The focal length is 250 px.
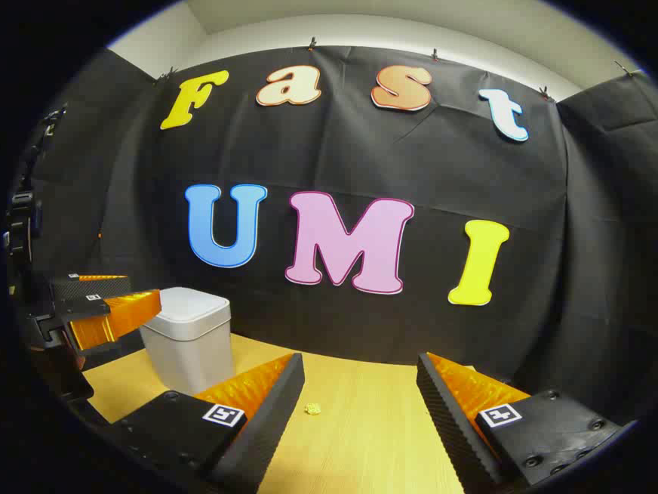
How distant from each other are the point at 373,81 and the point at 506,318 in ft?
3.436

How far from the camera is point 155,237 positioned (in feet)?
2.633

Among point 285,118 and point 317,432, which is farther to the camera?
point 285,118

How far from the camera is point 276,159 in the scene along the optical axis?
690mm

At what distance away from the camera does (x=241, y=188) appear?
0.715 meters

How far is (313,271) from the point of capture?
724 millimetres

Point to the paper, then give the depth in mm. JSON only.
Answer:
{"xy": [313, 408], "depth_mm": 497}

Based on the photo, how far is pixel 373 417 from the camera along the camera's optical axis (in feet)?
1.556

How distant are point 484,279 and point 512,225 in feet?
0.732

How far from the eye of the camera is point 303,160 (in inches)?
26.67

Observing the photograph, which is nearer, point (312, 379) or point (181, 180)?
point (312, 379)

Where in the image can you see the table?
(372, 458)

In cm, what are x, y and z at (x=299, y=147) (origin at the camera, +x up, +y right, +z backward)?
(33.8, -9.5, -67.5)

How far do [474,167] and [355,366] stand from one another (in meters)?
0.836

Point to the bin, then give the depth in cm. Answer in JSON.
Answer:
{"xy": [191, 344], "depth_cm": 40.6}

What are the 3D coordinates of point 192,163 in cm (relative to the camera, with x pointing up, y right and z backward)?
(32.9, -48.8, -71.1)

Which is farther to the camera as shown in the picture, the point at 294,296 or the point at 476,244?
the point at 294,296

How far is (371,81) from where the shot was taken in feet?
2.030

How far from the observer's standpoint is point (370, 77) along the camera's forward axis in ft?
2.023

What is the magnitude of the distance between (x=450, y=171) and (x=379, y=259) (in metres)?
0.366
